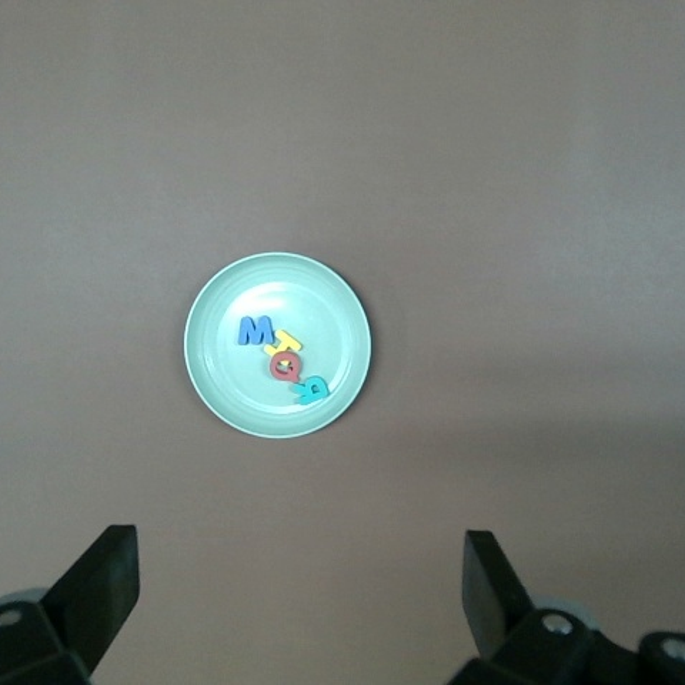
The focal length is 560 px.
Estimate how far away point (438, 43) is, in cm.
58.7
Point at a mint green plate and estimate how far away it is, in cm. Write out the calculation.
Pixel: (306, 298)
Edges: (184, 345), (370, 345)
Apparent span = 370 - 184 = 186 px
Actual span ≈ 19.9 cm
Depth = focal length · actual span / apparent span = 560 · 19.9 / 186 = 59.9 cm
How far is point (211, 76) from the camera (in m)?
0.593
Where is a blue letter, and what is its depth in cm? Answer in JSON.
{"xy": [254, 334], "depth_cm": 60.5}
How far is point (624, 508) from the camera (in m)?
0.628
